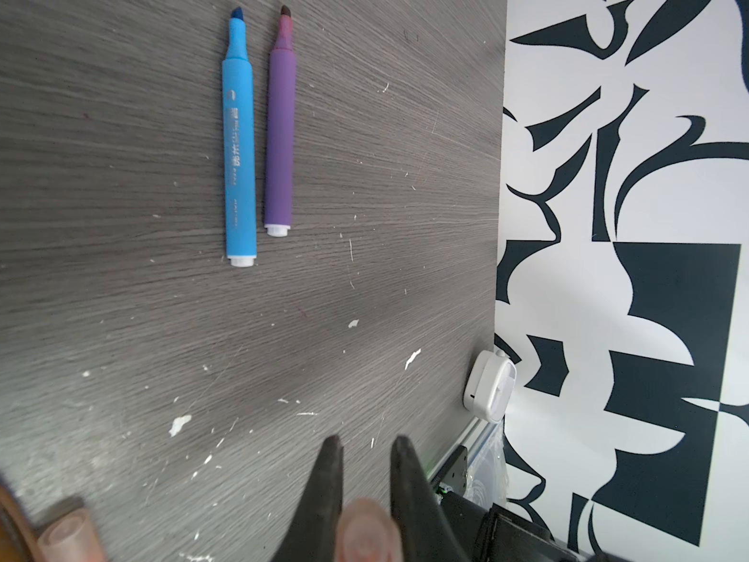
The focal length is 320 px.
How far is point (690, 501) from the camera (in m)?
0.480
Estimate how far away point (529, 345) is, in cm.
59.7
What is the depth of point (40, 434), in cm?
12.4
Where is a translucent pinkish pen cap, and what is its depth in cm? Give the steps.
Position in the image: (365, 539)
Endpoints: (336, 536), (400, 536)
Apparent span = 400 - 336 = 64 px
Physical span ≈ 1.2 cm
Distance = focal length × physical span / apparent span = 320 × 1.2 / 64 = 6.0 cm
